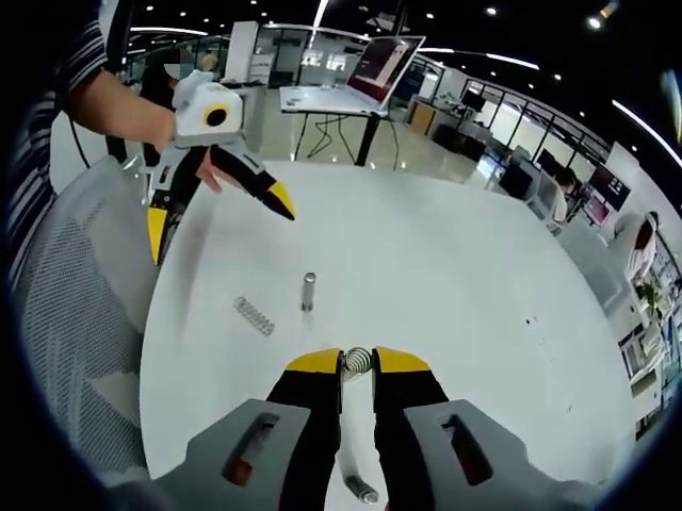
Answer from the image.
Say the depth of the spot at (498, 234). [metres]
0.509 m from the camera.
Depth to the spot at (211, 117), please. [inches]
About 6.4 in from the camera.
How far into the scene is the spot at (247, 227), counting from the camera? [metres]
0.325 m or so.
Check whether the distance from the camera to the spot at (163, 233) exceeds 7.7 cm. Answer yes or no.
yes
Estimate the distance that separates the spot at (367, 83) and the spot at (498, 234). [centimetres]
Roughly 57.8 cm.
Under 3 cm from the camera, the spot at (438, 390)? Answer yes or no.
no
